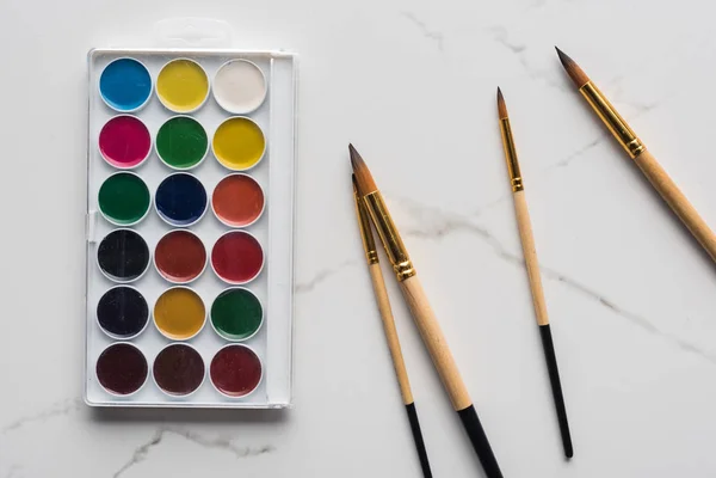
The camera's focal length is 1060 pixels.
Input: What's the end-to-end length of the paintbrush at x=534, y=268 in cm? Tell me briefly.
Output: Tip to tip, the paintbrush at x=534, y=268 measures about 18.5cm.
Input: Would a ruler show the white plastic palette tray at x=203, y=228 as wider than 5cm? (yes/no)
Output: Yes
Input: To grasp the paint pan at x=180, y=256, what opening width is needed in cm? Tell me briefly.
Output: Width-wise, the paint pan at x=180, y=256 comes in at 2.7cm.
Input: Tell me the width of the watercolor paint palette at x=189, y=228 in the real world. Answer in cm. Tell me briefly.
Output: The physical width of the watercolor paint palette at x=189, y=228 comes out to 10.1cm.
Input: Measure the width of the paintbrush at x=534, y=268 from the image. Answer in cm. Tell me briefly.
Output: The paintbrush at x=534, y=268 has a width of 0.5cm.
